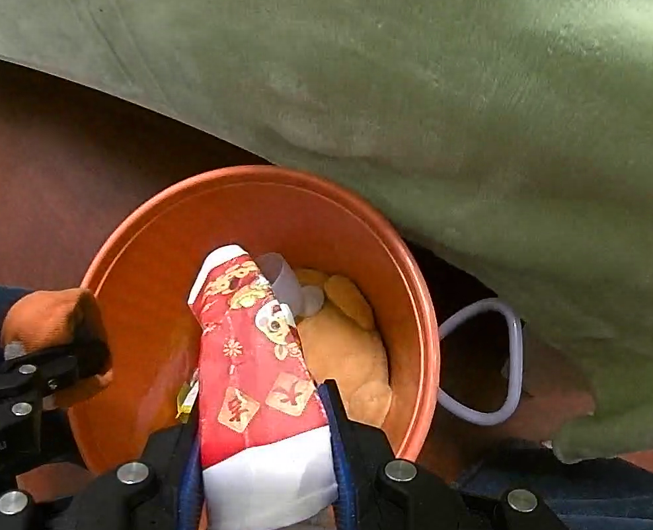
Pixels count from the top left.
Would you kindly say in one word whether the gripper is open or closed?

Open

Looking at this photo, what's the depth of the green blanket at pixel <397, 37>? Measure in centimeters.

That's 12.6cm.

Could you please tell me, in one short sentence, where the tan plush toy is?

The tan plush toy is in the orange bucket.

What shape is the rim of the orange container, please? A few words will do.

Round, like a circle.

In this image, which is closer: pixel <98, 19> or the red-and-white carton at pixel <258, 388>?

the red-and-white carton at pixel <258, 388>

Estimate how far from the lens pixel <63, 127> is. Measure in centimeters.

Approximately 66.0cm.

